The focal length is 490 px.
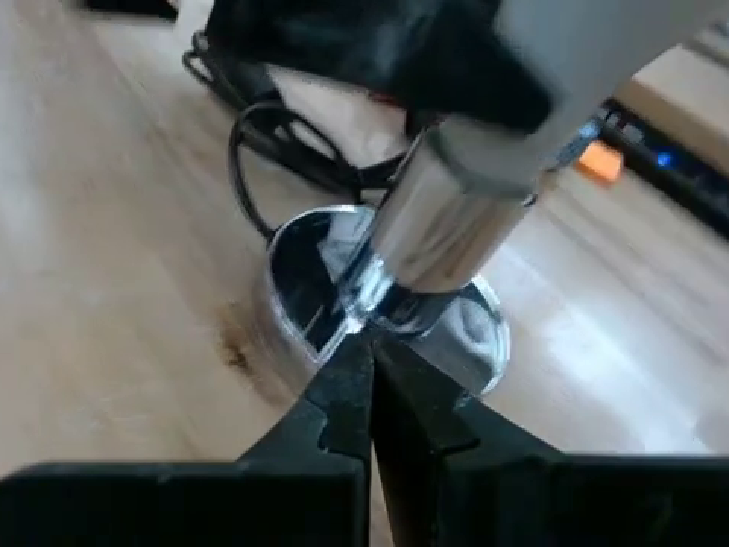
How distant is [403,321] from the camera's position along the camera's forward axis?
0.183m

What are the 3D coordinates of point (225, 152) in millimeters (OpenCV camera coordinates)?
(-78, -67, 268)

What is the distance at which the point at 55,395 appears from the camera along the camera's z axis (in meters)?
0.142

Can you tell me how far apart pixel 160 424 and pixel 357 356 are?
3.66 inches

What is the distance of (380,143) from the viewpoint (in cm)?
32.3

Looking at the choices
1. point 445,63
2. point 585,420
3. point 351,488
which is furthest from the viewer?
point 585,420

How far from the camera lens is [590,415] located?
22.0 cm

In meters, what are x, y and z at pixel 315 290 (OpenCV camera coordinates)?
(-0.019, 0.007, 0.189)

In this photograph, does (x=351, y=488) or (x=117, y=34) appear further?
(x=117, y=34)

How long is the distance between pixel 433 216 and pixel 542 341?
0.416 feet

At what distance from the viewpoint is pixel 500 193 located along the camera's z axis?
5.89 inches

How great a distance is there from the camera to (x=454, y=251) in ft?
0.531

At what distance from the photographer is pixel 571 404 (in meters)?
0.221

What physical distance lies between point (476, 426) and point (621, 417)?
19.7cm

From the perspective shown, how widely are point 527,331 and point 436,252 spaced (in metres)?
0.111

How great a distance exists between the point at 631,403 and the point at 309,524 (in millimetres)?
244

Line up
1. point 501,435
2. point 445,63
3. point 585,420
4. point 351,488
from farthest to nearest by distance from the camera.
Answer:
point 585,420, point 445,63, point 501,435, point 351,488

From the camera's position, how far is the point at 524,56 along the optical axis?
4.92 inches

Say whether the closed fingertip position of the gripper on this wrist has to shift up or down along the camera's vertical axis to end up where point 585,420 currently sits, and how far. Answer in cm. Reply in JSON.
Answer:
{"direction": "down", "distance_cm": 4.5}

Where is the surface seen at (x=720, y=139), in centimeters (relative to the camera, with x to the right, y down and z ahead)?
(33.6, -12.7, 47.9)

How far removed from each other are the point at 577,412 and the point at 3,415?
0.706ft

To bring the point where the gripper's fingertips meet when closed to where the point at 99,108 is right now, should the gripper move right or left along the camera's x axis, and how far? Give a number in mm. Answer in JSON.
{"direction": "left", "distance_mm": 146}

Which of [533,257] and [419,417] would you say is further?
[533,257]

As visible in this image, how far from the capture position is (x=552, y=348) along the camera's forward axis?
0.247 meters

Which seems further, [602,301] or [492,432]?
[602,301]

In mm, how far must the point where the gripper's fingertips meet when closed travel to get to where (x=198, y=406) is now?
79

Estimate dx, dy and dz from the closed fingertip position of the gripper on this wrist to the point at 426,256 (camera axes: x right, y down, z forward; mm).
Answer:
(17, -25, 55)
